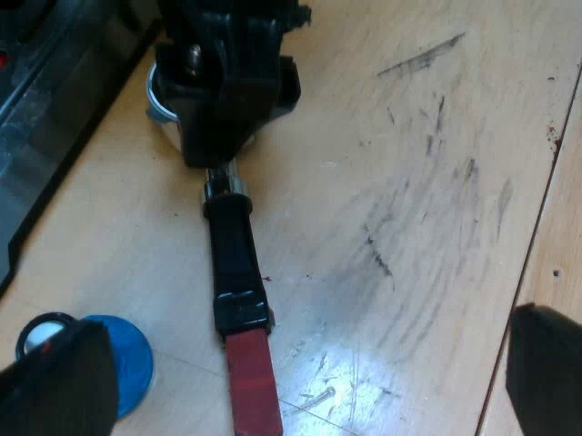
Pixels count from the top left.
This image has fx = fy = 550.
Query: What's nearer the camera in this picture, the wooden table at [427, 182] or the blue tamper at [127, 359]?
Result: blue tamper
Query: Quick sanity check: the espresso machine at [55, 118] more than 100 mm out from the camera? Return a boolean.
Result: true
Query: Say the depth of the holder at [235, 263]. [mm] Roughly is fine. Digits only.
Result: 263
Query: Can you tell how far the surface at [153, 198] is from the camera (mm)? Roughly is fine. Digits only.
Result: 304
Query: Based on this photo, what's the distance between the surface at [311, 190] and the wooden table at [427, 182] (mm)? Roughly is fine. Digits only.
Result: 67
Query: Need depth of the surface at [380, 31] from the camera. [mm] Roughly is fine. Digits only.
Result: 356
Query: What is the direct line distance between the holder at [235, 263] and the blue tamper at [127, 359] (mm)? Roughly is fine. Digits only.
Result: 65
